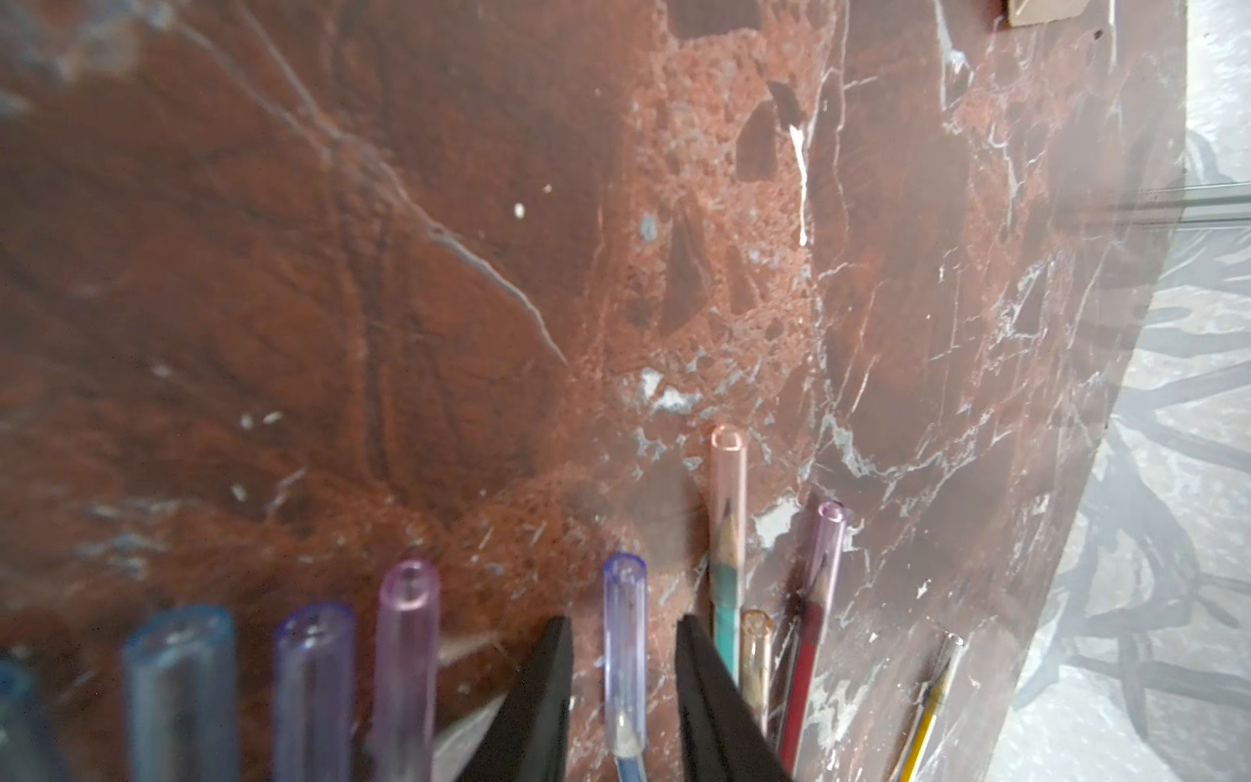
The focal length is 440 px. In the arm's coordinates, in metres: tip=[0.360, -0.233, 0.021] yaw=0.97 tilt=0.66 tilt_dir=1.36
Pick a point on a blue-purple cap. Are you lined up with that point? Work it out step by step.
Blue-purple cap: pixel (623, 594)
Spot straight below the gripper: (603, 617)
Error right in the picture ≈ 0.005 m
Error up in the picture ≈ 0.005 m
Picture right, in the arm's axes = (cos(yaw), sin(yaw)) = (cos(0.97), sin(0.97)) = (0.565, 0.825)
Picture up, in the arm's axes = (-sin(yaw), cos(yaw)) = (-0.825, 0.565)
Move = error right * picture right + error up * picture up = 0.005 * (0.565, 0.825) + 0.005 * (-0.825, 0.565) = (-0.001, 0.007) m
Target = tip + move = (0.360, -0.233) + (-0.001, 0.007) = (0.359, -0.226) m
Distance to move = sqrt((-0.001)^2 + 0.007^2) = 0.007 m
Lined up (within 0.02 m)? 0.007 < 0.02, so yes
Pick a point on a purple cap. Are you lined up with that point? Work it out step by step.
Purple cap: pixel (829, 549)
Spot straight below the gripper: (603, 617)
Error right in the picture ≈ 0.086 m
Error up in the picture ≈ -0.012 m (measured in the arm's xy plane; from this camera angle, the point appears above the landing spot)
Picture right, in the arm's axes = (cos(yaw), sin(yaw)) = (cos(0.97), sin(0.97)) = (0.565, 0.825)
Picture up, in the arm's axes = (-sin(yaw), cos(yaw)) = (-0.825, 0.565)
Move = error right * picture right + error up * picture up = 0.086 * (0.565, 0.825) + (-0.012) * (-0.825, 0.565) = (0.058, 0.064) m
Target = tip + move = (0.360, -0.233) + (0.058, 0.064) = (0.418, -0.169) m
Distance to move = sqrt(0.058^2 + 0.064^2) = 0.086 m
Lined up (within 0.02 m)? 0.086 >= 0.02, so no
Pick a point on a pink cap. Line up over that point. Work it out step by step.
Pink cap: pixel (728, 474)
Spot straight below the gripper: (603, 617)
Error right in the picture ≈ 0.036 m
Error up in the picture ≈ 0.025 m
Picture right, in the arm's axes = (cos(yaw), sin(yaw)) = (cos(0.97), sin(0.97)) = (0.565, 0.825)
Picture up, in the arm's axes = (-sin(yaw), cos(yaw)) = (-0.825, 0.565)
Move = error right * picture right + error up * picture up = 0.036 * (0.565, 0.825) + 0.025 * (-0.825, 0.565) = (0.000, 0.044) m
Target = tip + move = (0.360, -0.233) + (0.000, 0.044) = (0.360, -0.189) m
Distance to move = sqrt(0.000^2 + 0.044^2) = 0.044 m
Lined up before moving (within 0.02 m)? 0.044 >= 0.02, so no
